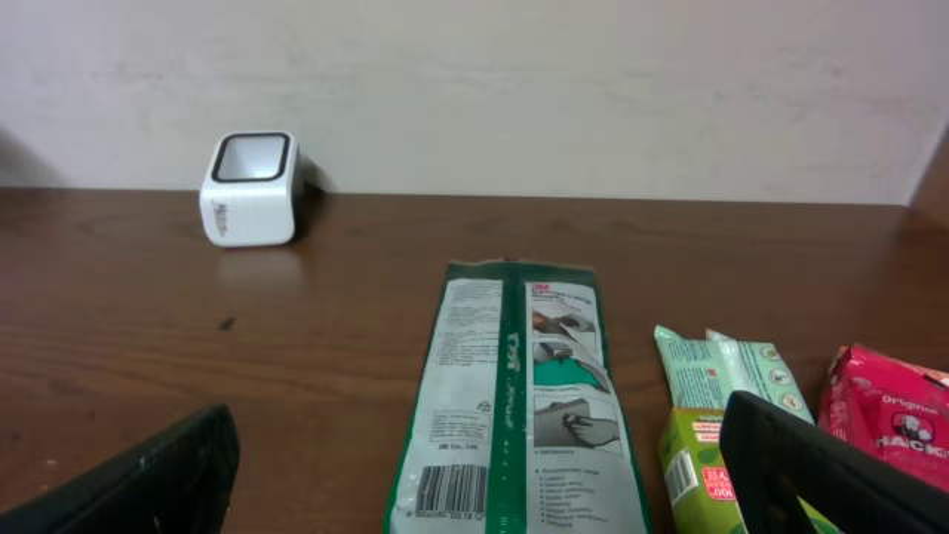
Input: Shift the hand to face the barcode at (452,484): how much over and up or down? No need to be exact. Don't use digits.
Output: Ten millimetres left, then one hundred forty millimetres down
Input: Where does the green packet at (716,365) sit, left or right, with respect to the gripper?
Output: Right
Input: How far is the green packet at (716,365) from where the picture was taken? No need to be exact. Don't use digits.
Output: Three hundred nineteen millimetres
